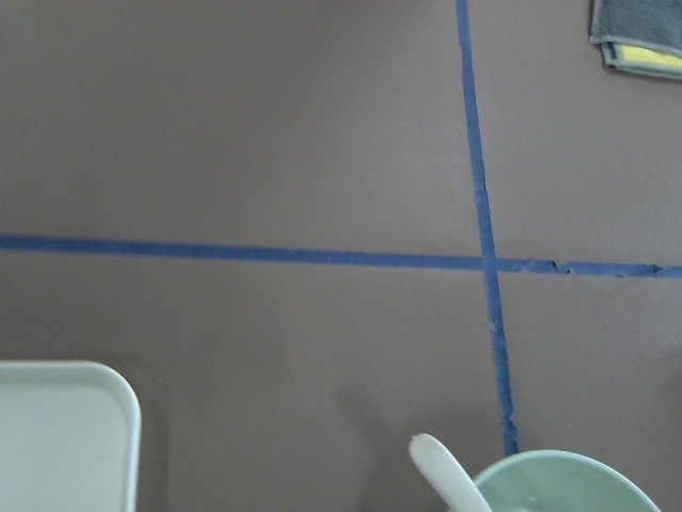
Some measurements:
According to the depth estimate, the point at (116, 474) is 0.28 m from the camera.
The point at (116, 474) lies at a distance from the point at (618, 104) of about 0.46 m.
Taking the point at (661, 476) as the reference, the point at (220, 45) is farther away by 0.08 m.
